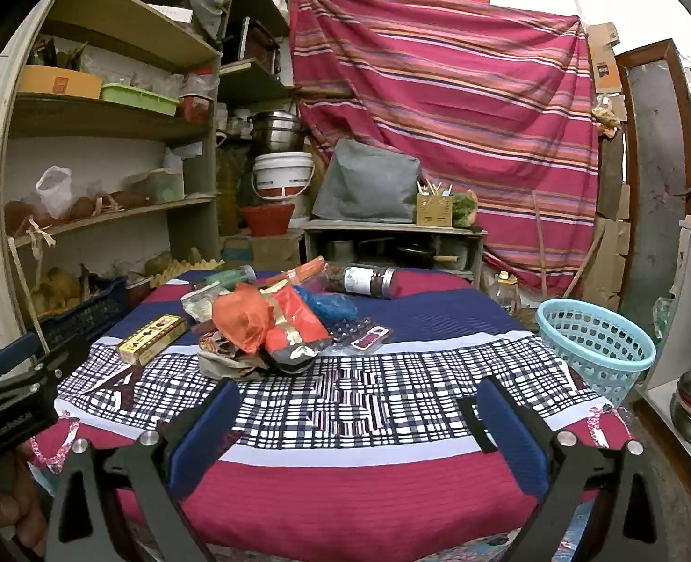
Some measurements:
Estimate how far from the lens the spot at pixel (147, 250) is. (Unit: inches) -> In this image, the depth of the spot at pixel (147, 250) is roughly 38 in.
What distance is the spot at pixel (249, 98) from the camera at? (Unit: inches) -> Looking through the camera, the spot at pixel (249, 98) is about 51 in away.
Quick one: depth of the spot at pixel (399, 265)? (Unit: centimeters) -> The camera sees the spot at pixel (399, 265) at a depth of 128 cm.
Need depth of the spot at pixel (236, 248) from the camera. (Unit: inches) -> Seen from the camera, the spot at pixel (236, 248) lies at a depth of 44 in.
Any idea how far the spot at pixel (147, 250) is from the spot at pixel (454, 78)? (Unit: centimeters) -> Taking depth into account, the spot at pixel (147, 250) and the spot at pixel (454, 78) are 168 cm apart.
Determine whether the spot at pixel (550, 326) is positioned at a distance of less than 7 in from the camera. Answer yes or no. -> no
